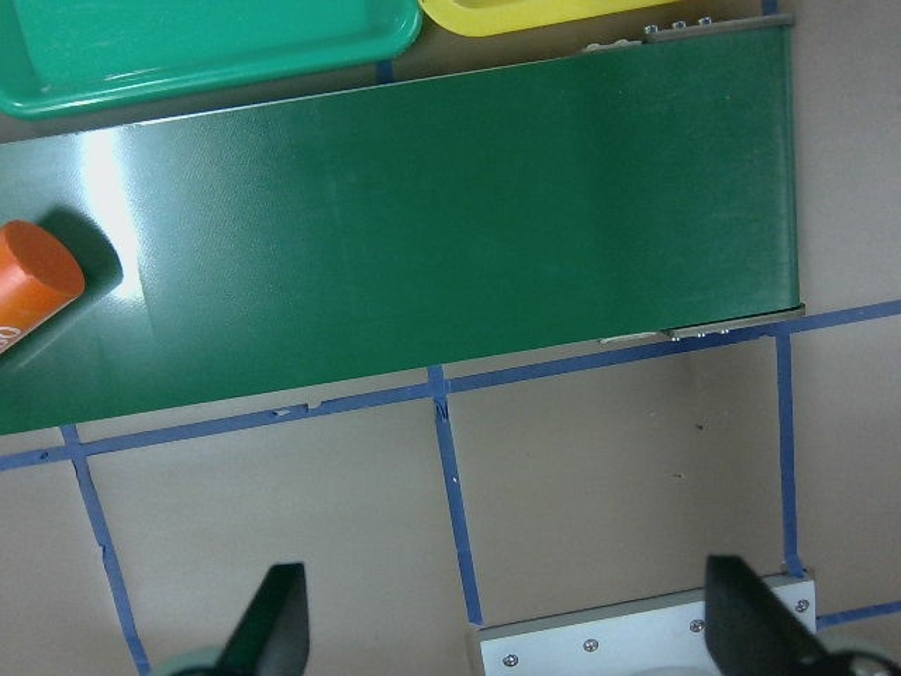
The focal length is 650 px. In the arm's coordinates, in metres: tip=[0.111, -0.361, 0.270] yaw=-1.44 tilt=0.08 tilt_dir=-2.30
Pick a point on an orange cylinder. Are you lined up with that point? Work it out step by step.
Orange cylinder: pixel (42, 278)
Going straight down, the gripper lands at: (450, 355)
Gap right in the picture: about -0.203 m
Gap up in the picture: about 0.063 m
Picture right, in the arm's axes = (cos(yaw), sin(yaw)) = (cos(-1.44), sin(-1.44)) = (0.130, -0.991)
Picture up, in the arm's axes = (-sin(yaw), cos(yaw)) = (0.991, 0.130)
Move = gap right * picture right + gap up * picture up = -0.203 * (0.130, -0.991) + 0.063 * (0.991, 0.130) = (0.036, 0.209) m
New position = tip + move = (0.111, -0.361) + (0.036, 0.209) = (0.147, -0.152) m
Distance to move = sqrt(0.036^2 + 0.209^2) = 0.212 m
Lined up (within 0.02 m)? 0.212 >= 0.02, so no
